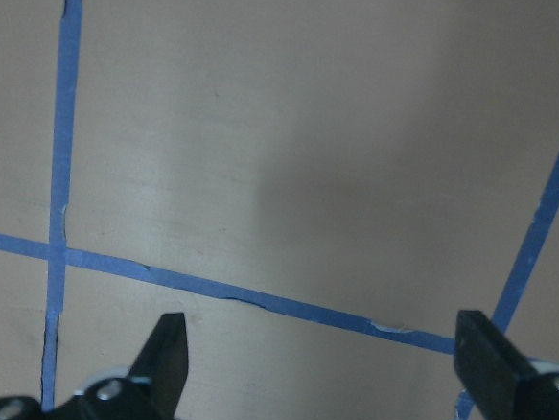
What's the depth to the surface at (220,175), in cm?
22.6
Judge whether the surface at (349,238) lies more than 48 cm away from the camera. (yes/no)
no
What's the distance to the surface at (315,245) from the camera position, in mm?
231
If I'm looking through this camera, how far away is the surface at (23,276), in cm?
25.4
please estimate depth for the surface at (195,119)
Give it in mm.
220
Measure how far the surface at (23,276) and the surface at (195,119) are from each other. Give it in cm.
13.6
